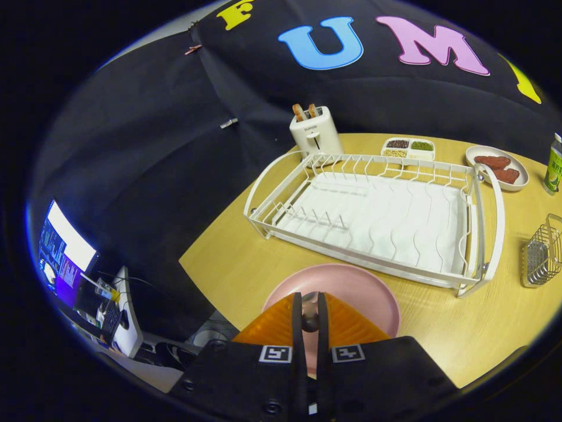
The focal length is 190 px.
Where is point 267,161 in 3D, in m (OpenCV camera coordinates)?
(-0.078, -0.298, 0.981)

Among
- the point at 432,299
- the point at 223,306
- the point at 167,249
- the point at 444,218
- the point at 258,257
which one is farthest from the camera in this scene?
the point at 167,249

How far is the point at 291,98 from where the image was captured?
2.311 feet

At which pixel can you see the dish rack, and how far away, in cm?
[377, 211], 32.1 cm

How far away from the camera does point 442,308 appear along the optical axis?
148mm

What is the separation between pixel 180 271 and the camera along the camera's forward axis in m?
0.91

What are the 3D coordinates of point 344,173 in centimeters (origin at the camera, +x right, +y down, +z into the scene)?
(15.5, -10.9, 45.0)

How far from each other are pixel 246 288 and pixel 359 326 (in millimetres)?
274

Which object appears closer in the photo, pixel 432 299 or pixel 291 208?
pixel 432 299

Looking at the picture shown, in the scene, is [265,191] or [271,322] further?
[265,191]

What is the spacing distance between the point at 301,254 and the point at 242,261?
13.2 cm

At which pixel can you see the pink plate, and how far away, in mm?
(353, 287), 232 mm

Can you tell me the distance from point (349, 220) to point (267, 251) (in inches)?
6.76

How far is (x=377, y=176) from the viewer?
394 mm

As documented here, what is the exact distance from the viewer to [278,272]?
1.033 feet

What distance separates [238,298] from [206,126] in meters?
0.81

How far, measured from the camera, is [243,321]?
263mm

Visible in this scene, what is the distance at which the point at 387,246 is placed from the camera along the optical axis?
0.853 feet

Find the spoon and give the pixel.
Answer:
(311, 309)

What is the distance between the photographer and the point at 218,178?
2.900 ft
